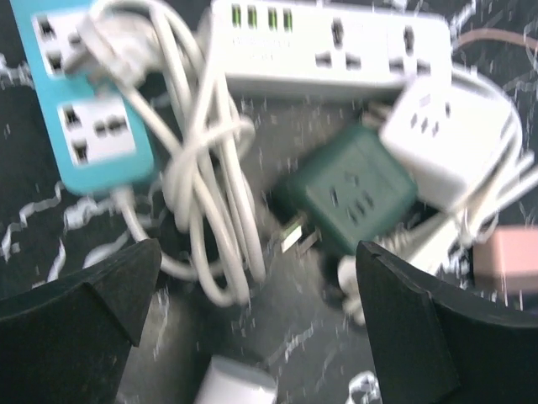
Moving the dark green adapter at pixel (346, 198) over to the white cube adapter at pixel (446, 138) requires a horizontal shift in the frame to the right.
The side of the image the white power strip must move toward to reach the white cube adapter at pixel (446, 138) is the right.
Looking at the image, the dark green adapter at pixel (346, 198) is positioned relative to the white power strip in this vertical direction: down.
